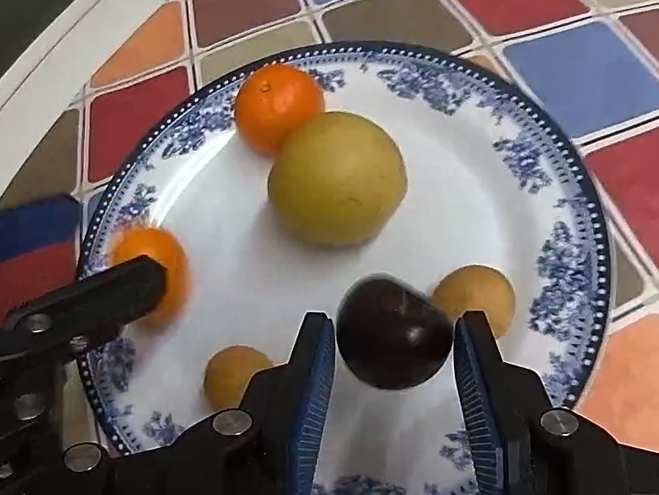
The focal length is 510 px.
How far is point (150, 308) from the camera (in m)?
0.14
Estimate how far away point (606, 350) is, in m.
0.17
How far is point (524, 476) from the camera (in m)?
0.06
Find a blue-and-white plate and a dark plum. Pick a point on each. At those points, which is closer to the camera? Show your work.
Blue-and-white plate: at (580, 218), depth ≈ 18.0 cm
Dark plum: at (394, 341), depth ≈ 11.4 cm
Depths: 11.4 < 18.0
Closer to the camera: dark plum
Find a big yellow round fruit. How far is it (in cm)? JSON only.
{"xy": [337, 178], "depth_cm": 16.9}
